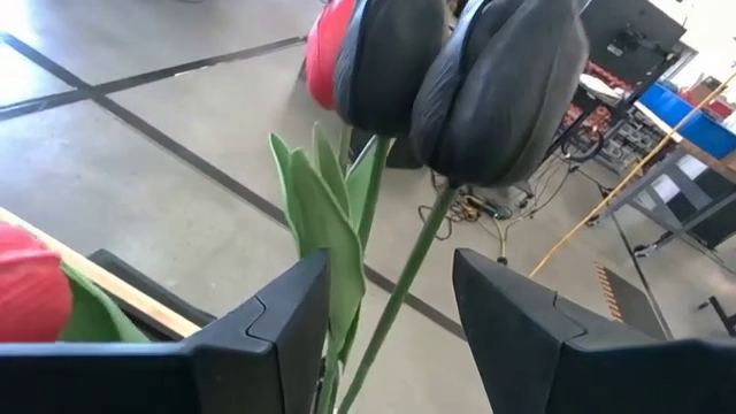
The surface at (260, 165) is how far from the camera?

That's 6.0 ft.

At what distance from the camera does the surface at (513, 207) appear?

9.2 ft from the camera.

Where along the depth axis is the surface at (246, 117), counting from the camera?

I'd say 6.7 ft.

